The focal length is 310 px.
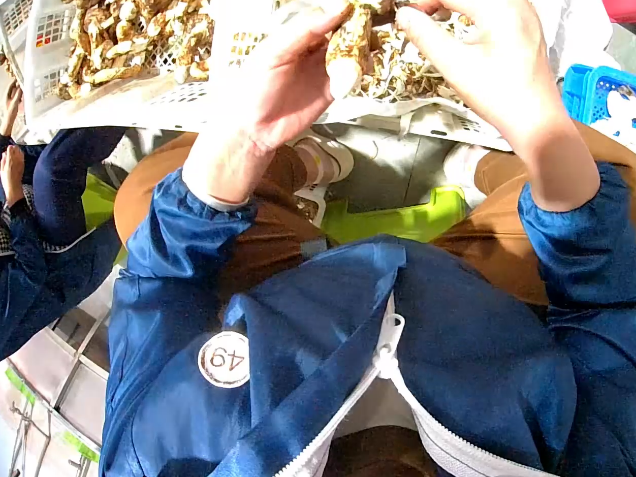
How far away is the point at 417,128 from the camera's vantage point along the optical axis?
379mm

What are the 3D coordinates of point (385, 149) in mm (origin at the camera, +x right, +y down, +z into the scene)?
(157, -219, 727)

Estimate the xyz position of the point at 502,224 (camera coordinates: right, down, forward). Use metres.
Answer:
(0.221, -0.020, 0.331)

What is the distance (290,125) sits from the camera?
0.231 metres

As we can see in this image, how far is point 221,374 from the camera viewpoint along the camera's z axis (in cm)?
13.9

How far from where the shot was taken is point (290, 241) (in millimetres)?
414

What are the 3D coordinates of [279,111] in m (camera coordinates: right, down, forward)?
(-0.032, -0.092, 0.215)

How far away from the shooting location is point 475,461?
0.243ft

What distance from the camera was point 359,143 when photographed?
0.735 metres

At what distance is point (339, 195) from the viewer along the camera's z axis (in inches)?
32.55

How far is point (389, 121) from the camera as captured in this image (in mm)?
383

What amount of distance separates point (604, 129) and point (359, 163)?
58.1 centimetres

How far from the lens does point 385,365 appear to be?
0.386ft

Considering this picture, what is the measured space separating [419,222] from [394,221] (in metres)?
0.061
